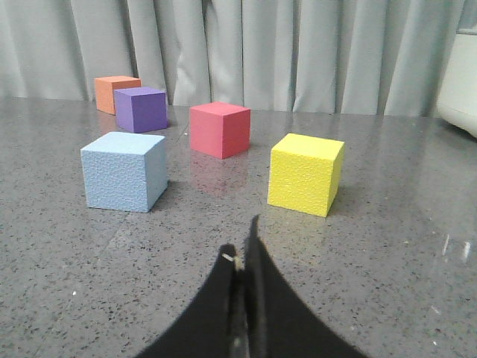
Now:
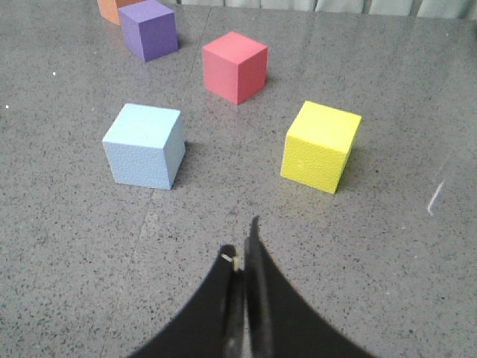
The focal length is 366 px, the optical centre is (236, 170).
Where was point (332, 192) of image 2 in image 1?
[324, 215]
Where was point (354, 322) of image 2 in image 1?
[366, 322]
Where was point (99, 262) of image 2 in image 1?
[54, 268]
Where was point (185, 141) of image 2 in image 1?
[168, 180]
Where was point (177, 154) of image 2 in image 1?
[158, 179]
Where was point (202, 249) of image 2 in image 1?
[179, 258]
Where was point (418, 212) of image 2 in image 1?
[419, 231]
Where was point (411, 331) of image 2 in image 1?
[438, 330]
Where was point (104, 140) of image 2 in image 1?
[83, 149]
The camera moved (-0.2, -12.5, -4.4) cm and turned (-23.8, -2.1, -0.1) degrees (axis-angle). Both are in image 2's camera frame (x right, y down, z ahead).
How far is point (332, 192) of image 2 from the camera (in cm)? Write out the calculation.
Match in image 1: (324, 215)
Lens distortion: small
Corrected for the turn = (324, 215) rotated by (23.8, 2.1, 0.1) degrees = (342, 59)
Parallax in y = 59 - 192 = -133 px
Pixels from centre = 59 - 170 = -111 px
Depth = (focal length * move down - pixels from centre * move ahead) / parallax = (366 * (-12.5) - (-111) * (-4.4)) / (-133) = (-4575 - 488.4) / (-133) = -5063.4 / (-133) = 38.1 cm
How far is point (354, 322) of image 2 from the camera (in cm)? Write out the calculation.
Match in image 1: (366, 322)
Lens distortion: small
Corrected for the turn = (366, 322) rotated by (23.8, 2.1, 0.1) degrees = (371, 163)
Parallax in y = 163 - 322 = -159 px
Pixels from centre = 163 - 170 = -7 px
Depth = (focal length * move down - pixels from centre * move ahead) / parallax = (366 * (-12.5) - (-7) * (-4.4)) / (-159) = (-4575 - 30.8) / (-159) = -4605.8 / (-159) = 29.0 cm
